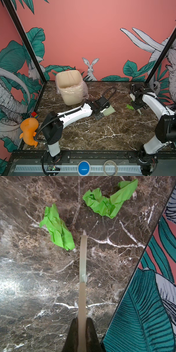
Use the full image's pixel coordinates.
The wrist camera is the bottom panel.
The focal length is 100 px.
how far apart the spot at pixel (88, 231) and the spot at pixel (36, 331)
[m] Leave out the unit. 0.245
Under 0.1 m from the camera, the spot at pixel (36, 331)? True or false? false
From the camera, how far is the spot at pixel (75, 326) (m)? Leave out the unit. 0.079
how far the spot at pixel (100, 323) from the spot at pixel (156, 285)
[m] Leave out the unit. 0.203
